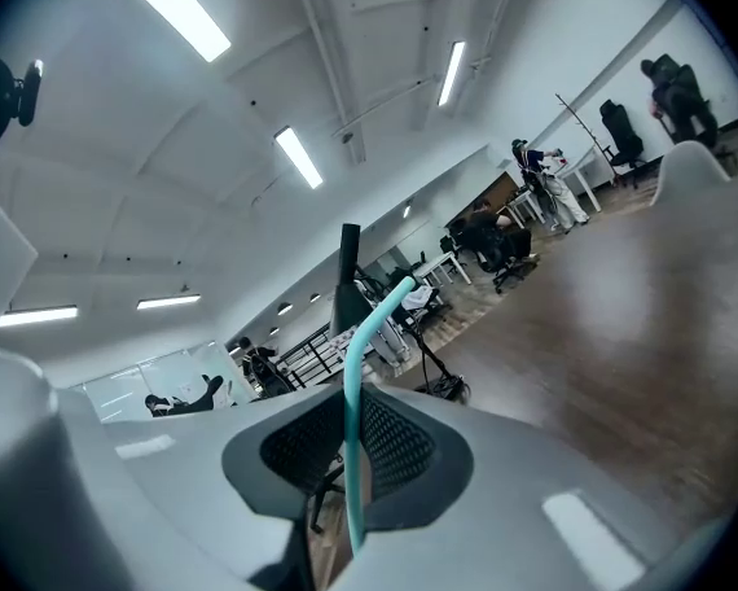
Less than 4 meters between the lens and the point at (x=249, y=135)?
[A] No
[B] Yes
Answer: B
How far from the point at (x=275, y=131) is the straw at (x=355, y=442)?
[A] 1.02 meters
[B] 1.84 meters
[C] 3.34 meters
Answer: C
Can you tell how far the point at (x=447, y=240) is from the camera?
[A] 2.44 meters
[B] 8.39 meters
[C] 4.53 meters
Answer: C
